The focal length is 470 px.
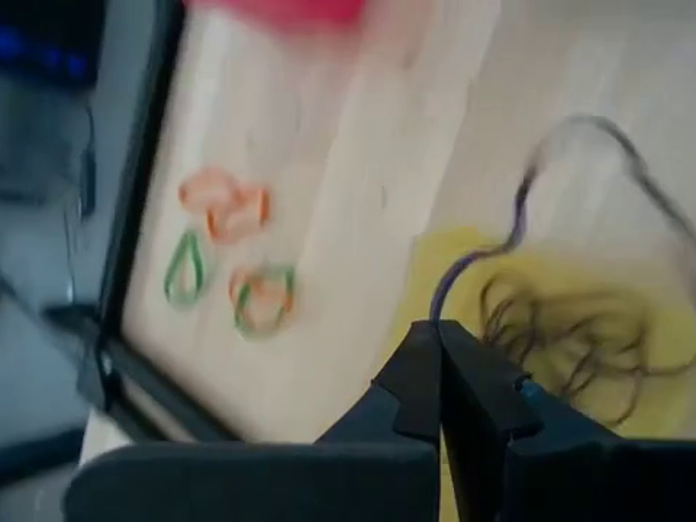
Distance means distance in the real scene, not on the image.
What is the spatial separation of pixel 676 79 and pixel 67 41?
236.6 centimetres

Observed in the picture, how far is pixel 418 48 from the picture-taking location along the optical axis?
29.9 cm

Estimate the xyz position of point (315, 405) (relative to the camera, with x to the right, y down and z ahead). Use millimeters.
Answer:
(-24, 107, 351)

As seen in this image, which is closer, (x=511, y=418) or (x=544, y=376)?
(x=511, y=418)

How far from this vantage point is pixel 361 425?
6.1cm

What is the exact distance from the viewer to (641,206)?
224 millimetres

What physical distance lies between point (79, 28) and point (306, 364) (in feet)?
7.330

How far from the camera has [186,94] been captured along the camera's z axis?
0.437 m

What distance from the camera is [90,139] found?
212.9 cm

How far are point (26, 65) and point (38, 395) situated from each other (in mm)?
1592

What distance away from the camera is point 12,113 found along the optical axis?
97.54 inches

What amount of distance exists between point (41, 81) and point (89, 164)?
1.269 feet

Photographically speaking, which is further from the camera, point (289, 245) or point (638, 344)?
point (289, 245)

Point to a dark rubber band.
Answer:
[614, 203]

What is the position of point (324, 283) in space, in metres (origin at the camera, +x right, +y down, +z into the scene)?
(-0.017, 0.016, 0.345)

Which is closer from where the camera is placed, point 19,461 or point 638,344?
point 638,344

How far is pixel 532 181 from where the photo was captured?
0.257 meters

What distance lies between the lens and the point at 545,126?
252 mm
